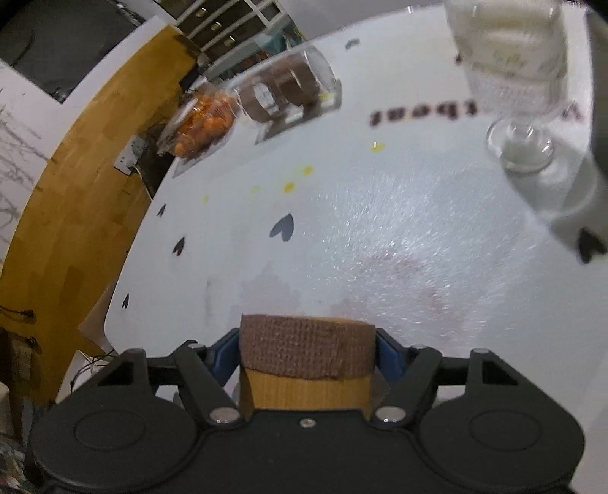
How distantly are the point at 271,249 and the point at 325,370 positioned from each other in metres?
0.177

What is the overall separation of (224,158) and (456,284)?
0.375 metres

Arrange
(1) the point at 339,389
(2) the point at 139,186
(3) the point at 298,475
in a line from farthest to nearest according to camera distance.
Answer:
(2) the point at 139,186 → (1) the point at 339,389 → (3) the point at 298,475

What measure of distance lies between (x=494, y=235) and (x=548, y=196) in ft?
0.176

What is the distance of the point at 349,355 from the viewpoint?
98 mm

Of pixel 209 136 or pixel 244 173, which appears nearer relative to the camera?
pixel 244 173

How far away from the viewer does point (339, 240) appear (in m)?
0.220

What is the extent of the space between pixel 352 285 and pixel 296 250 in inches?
2.56

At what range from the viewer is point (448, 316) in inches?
6.02

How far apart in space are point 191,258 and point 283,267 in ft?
0.515

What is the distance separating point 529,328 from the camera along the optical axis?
122 mm

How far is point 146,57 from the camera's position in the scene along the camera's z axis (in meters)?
0.880

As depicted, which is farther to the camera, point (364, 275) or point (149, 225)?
point (149, 225)

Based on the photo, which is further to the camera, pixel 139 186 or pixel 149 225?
pixel 139 186

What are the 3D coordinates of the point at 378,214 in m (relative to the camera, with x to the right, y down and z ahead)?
(0.052, -0.037, 0.210)

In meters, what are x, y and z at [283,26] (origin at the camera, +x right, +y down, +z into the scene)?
(-0.106, -0.941, 0.828)

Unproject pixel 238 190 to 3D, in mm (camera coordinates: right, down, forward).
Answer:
(-89, -90, 337)

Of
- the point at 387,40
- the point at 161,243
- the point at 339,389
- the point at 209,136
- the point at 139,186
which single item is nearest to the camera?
the point at 339,389

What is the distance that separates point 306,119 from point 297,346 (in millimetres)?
308

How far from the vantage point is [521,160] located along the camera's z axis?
0.503ft

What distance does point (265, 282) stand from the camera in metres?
0.246

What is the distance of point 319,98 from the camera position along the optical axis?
0.329 m

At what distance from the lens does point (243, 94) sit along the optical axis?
311 mm
